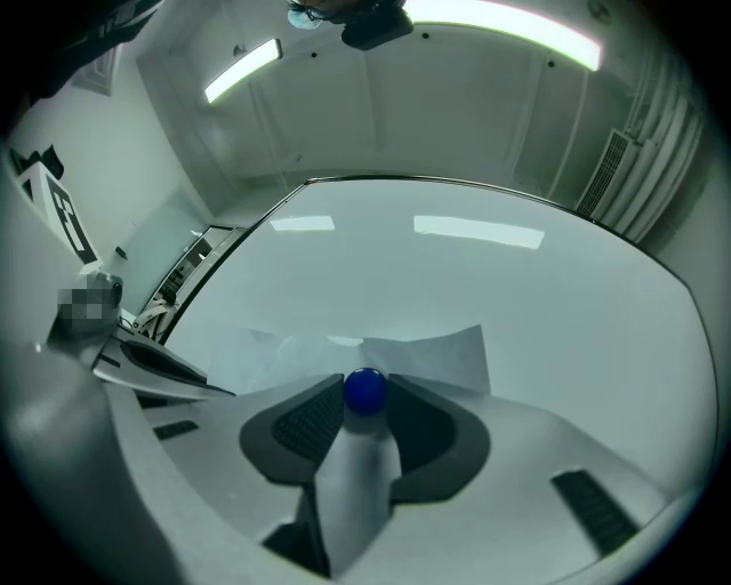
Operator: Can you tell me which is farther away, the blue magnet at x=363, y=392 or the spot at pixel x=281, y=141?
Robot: The spot at pixel x=281, y=141.
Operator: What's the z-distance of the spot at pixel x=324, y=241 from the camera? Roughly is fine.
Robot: 21 centimeters.
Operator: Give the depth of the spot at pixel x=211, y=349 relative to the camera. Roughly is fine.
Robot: 14 centimeters.
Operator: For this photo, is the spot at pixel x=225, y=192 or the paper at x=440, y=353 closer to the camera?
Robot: The paper at x=440, y=353.
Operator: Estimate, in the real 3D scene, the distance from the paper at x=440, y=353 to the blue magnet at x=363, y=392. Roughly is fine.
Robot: 6 centimeters.
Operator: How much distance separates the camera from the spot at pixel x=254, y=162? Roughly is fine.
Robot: 206 centimeters.
